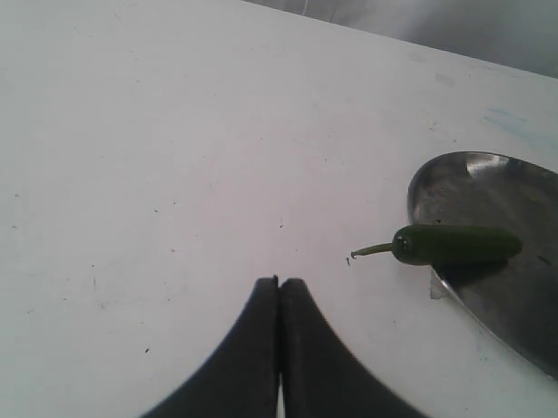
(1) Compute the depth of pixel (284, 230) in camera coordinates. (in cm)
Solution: Approximately 33.9 cm
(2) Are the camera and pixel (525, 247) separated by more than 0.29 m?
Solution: Yes
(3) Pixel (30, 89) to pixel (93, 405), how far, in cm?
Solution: Approximately 29.5 cm
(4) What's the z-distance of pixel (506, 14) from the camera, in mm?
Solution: Approximately 739 mm
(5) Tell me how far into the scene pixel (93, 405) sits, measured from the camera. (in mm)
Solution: Approximately 216 mm
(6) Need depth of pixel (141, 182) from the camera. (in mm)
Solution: Approximately 338 mm
